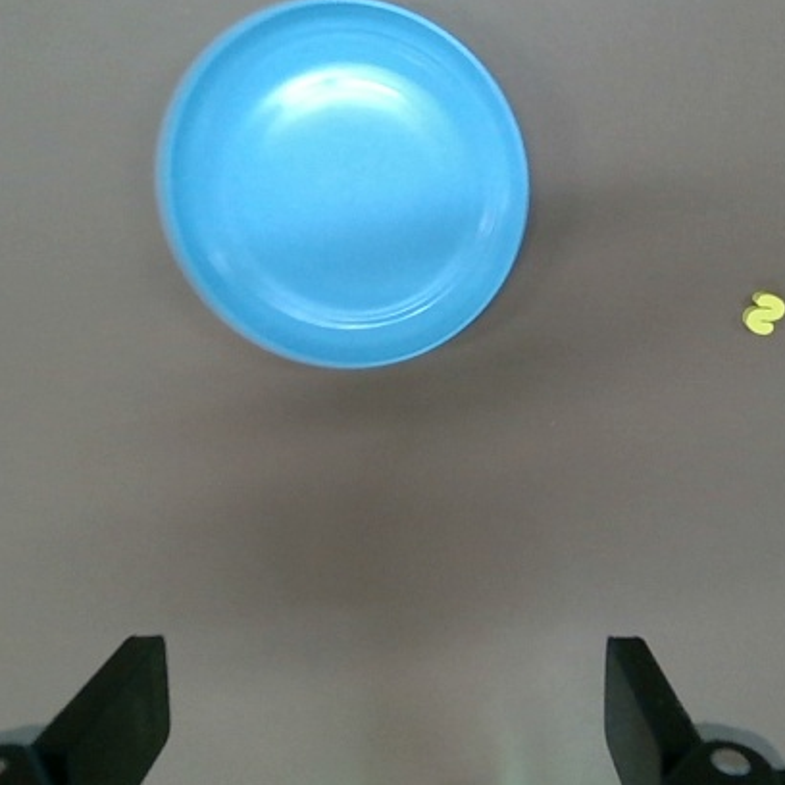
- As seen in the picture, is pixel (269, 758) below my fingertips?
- yes
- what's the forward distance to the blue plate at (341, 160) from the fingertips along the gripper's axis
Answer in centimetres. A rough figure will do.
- 26 cm
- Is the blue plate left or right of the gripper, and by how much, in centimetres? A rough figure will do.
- 4 cm to the left
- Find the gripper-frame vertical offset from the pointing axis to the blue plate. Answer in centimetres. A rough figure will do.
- 16 cm up
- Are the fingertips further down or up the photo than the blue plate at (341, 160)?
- down
